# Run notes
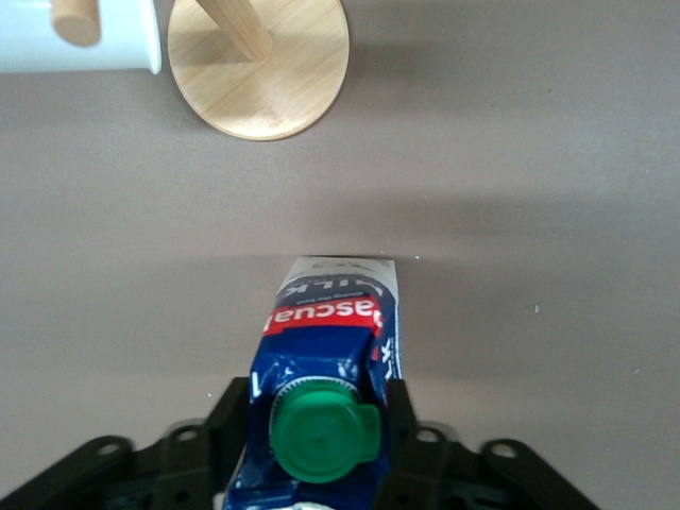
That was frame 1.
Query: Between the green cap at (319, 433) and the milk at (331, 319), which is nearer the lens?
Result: Of the milk at (331, 319) and the green cap at (319, 433), the one in front from the camera's view is the green cap.
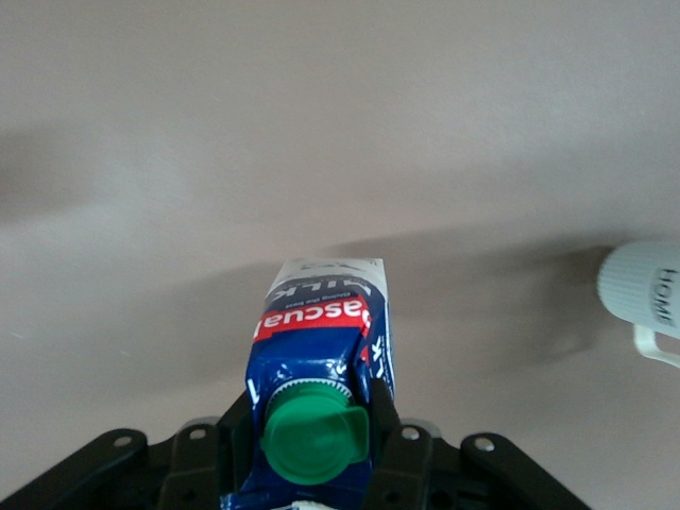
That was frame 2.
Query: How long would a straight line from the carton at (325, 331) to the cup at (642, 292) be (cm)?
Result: As the crow flies, the carton at (325, 331) to the cup at (642, 292) is 30.6 centimetres.
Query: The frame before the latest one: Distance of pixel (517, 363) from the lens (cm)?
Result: The camera is separated from pixel (517, 363) by 33.3 centimetres.
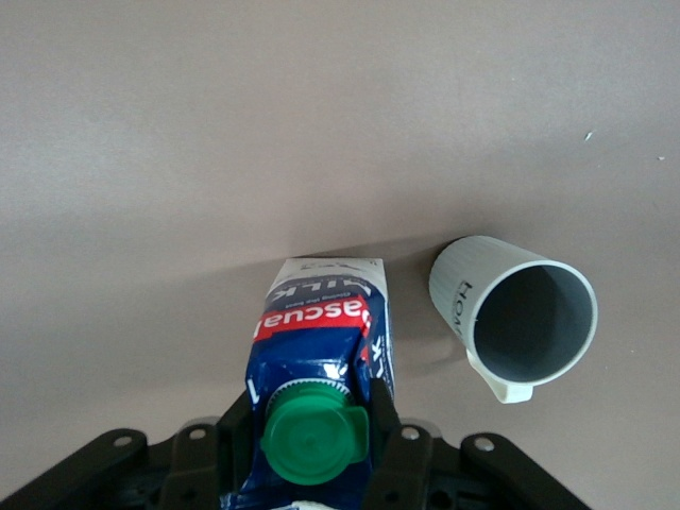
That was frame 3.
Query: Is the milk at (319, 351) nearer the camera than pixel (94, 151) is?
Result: yes
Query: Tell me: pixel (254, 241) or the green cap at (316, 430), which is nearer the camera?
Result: From the camera's viewpoint, the closer of pixel (254, 241) and the green cap at (316, 430) is the green cap at (316, 430).
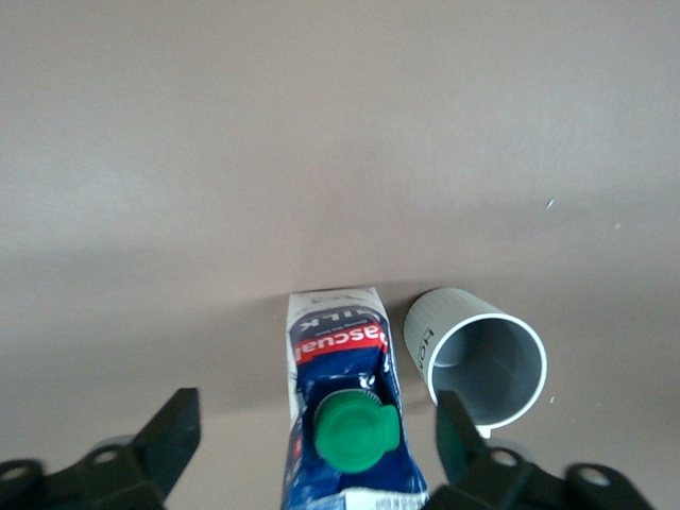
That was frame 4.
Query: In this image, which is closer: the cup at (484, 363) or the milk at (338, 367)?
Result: Of the cup at (484, 363) and the milk at (338, 367), the lower depth value goes to the milk.
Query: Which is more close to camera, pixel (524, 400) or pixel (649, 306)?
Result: Checking pixel (524, 400) against pixel (649, 306), the one with less depth is pixel (524, 400).
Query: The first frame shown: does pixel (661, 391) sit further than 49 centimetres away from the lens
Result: no
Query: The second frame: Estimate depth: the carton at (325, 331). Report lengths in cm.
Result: The estimated depth of the carton at (325, 331) from the camera is 15.2 centimetres.
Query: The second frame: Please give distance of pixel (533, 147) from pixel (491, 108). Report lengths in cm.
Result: In the real scene, pixel (533, 147) and pixel (491, 108) are separated by 5.6 centimetres, point to point.
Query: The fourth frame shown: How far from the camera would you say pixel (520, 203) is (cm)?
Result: Pixel (520, 203) is at a depth of 35.4 centimetres.
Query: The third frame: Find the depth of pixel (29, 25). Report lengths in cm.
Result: Measured from the camera, pixel (29, 25) is 27.3 centimetres away.
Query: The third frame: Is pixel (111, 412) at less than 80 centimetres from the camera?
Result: yes
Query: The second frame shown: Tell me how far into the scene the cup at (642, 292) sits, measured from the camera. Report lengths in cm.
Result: The camera is separated from the cup at (642, 292) by 33.0 centimetres.
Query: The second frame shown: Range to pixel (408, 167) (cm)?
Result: The photo places pixel (408, 167) at a depth of 38.8 centimetres.
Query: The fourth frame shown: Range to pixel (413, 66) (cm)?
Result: The camera sees pixel (413, 66) at a depth of 33.3 centimetres.
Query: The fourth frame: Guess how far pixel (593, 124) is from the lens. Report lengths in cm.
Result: Pixel (593, 124) sits 34.8 centimetres from the camera.
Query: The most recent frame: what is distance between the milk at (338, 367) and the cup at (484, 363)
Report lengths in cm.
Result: The Euclidean distance from the milk at (338, 367) to the cup at (484, 363) measures 17.8 centimetres.
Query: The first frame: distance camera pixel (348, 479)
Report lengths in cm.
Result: The camera depth at pixel (348, 479) is 14.0 centimetres.
